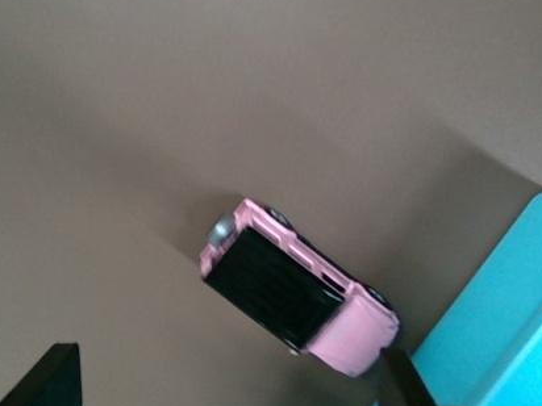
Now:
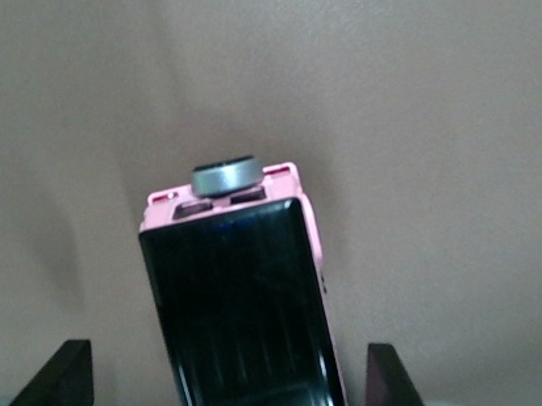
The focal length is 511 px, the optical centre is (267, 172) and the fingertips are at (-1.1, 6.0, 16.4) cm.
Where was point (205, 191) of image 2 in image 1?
[217, 243]
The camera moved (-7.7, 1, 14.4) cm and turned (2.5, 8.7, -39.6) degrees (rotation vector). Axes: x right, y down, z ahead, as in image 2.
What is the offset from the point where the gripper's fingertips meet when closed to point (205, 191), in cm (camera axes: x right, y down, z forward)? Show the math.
In image 1: (217, 243)
Lens distortion: small
With the camera's turn undone = (217, 243) rotated by (-2.5, -8.7, 39.6) degrees = (99, 190)
Disparity in x = 99 - 205 = -106 px
Pixels from centre = 99 - 267 = -168 px
Depth = (focal length · move right - pixels from centre · move ahead) / disparity = (511 · (-7.7) - (-168) · 14.4) / (-106) = (-3934.7 - (-2419.2)) / (-106) = -1515.5 / (-106) = 14.3 cm
Right of the camera = (x - centre x) · depth / focal length = (205 - 267) · 14.3 / 511 = -1.7 cm
Down from the camera = (y - centre y) · depth / focal length = (191 - 172) · 14.3 / 511 = 0.5 cm
From the fingertips = (right, down, depth) - fingertips = (-1.7, 0.5, 14.3) - (-1.1, 6.0, 16.4) = (-0.6, -5.5, -2.1) cm
Would the fingertips close on that exact spot? no
